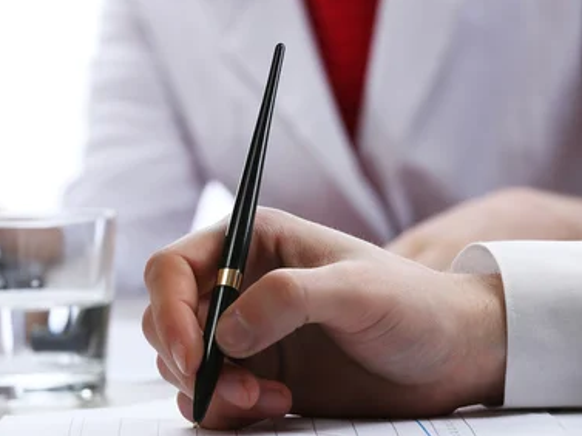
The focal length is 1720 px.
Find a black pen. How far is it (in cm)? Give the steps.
Pixel: (236, 248)
Edges: (196, 424), (280, 44)
Span in pixels = √((280 - 196)² + (424 - 44)²) = 389 px
Actual span ≈ 14.6 cm
Distance from the camera = focal length × actual span / span in pixels = 1720 × 14.6 / 389 = 64.6 cm
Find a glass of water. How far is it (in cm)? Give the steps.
Pixel: (33, 303)
Edges: (25, 215), (42, 404)
Span in pixels = √((42 - 25)² + (404 - 215)²) = 190 px
Actual span ≈ 9.2 cm
Distance from the camera = focal length × actual span / span in pixels = 1720 × 9.2 / 190 = 83.3 cm
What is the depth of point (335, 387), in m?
0.677
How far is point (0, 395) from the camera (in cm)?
84.1
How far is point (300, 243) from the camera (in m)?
0.680
